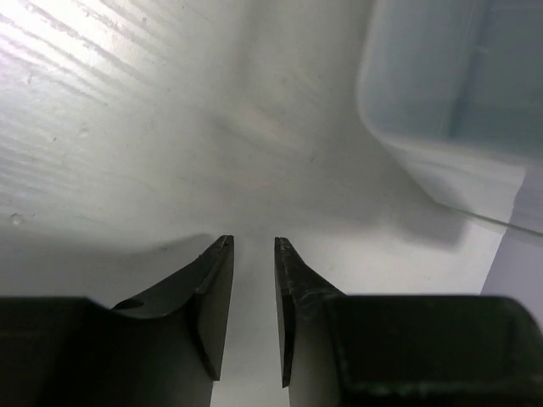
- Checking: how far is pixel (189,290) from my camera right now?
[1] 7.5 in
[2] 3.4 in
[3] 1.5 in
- 2
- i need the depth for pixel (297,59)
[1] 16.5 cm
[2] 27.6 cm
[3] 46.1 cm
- 1
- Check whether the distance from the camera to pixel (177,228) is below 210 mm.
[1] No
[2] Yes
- 2
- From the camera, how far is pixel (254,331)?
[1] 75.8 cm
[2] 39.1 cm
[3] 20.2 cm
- 3
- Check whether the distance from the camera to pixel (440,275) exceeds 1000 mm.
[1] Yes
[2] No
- 2
